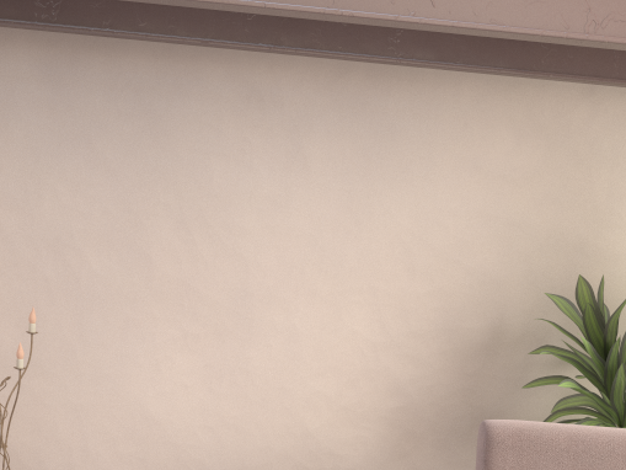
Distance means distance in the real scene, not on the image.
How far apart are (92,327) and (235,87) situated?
970 mm

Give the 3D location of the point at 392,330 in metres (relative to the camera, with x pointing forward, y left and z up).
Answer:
(4.10, -0.29, -0.34)

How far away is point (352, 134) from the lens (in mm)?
4101

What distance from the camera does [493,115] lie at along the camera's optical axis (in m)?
4.13

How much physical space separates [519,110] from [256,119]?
36.3 inches

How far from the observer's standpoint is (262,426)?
13.4ft

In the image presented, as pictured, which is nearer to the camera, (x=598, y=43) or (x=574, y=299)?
(x=598, y=43)

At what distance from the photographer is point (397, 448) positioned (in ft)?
13.5

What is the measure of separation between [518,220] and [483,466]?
1201 mm

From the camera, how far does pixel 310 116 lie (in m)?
4.09

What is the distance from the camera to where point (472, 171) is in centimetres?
412

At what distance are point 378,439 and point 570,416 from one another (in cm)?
72

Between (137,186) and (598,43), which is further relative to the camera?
(137,186)

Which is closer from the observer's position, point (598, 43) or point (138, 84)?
point (598, 43)

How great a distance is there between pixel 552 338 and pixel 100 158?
1.74m

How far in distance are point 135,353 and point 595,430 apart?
1.68 m

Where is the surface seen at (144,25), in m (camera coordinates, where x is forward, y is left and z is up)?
(4.05, 0.57, 0.68)

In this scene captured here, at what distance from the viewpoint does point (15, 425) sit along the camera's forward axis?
158 inches

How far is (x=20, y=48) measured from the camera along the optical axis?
4038 millimetres

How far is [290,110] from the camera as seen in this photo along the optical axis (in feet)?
13.4

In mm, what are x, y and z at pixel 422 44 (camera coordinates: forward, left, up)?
(4099, -375, 627)
